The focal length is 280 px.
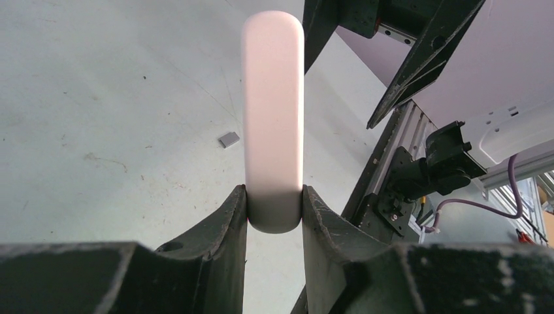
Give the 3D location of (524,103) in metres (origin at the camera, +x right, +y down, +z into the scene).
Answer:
(0.318, -0.070, 0.360)

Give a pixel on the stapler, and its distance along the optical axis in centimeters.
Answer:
(272,110), 12.3 centimeters

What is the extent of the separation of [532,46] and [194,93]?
666 mm

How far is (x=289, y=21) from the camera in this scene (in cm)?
11.5

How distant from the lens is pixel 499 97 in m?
0.637

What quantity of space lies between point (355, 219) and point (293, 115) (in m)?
0.356

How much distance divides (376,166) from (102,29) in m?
0.480

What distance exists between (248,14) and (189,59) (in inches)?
7.46

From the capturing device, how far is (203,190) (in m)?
0.323

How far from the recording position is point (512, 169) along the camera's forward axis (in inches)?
16.25

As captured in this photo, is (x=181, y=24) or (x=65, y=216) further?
(x=181, y=24)

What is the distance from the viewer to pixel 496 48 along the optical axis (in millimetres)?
591

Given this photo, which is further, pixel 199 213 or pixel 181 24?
pixel 181 24

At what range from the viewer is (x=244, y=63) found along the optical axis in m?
0.119

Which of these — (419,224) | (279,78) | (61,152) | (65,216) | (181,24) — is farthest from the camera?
(419,224)

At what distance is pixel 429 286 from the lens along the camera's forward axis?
3.1cm

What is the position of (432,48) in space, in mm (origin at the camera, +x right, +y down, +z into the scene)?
(110, -79, 199)

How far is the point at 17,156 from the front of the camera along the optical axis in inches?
9.65
